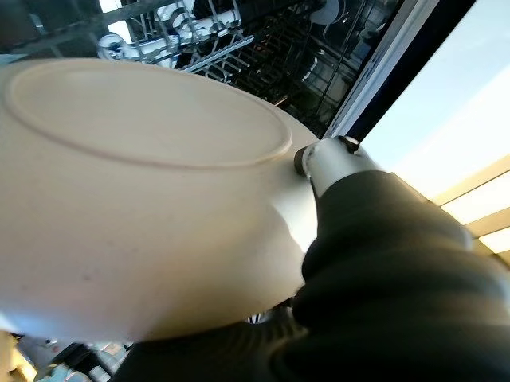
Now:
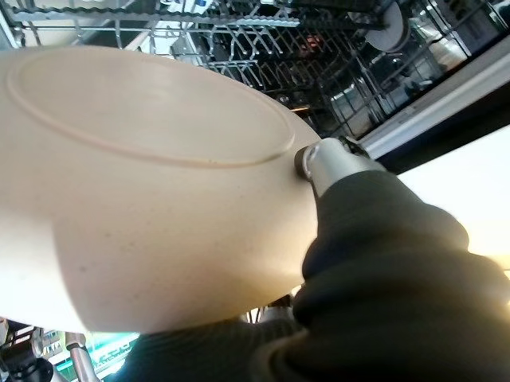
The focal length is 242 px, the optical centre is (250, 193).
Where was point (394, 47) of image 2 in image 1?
[337, 17]
